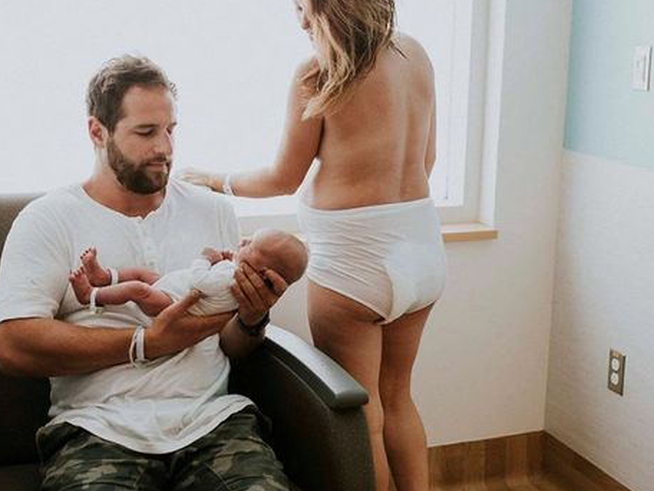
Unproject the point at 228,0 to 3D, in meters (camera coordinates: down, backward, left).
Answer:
(-0.60, -2.66, 0.24)

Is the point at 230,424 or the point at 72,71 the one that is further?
the point at 72,71

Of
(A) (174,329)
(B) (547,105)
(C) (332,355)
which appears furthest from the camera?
(B) (547,105)

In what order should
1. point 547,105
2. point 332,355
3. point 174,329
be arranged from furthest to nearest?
point 547,105
point 332,355
point 174,329

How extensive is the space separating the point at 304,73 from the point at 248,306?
511 millimetres

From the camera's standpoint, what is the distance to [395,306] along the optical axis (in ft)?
7.48

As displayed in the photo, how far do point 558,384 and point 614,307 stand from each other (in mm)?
365

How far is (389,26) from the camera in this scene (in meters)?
2.17

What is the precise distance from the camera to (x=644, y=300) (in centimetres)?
270

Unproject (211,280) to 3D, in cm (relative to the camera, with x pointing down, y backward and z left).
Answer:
(6, -197, 21)

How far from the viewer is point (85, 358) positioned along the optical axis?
77.0 inches

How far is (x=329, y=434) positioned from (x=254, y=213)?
0.93 m

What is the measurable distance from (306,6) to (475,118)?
0.90m

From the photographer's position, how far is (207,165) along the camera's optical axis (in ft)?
8.94

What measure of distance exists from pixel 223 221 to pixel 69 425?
0.50 meters

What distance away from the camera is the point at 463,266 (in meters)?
2.95

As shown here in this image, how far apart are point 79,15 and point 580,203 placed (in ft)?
4.54

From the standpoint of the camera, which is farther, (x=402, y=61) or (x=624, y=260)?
(x=624, y=260)

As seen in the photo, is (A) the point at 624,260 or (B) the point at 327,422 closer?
(B) the point at 327,422

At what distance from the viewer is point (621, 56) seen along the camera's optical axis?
107 inches

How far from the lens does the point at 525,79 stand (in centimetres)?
290

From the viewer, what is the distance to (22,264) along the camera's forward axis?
1.97m

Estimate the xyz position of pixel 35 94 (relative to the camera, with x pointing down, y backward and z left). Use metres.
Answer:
(-0.35, -2.54, 0.68)
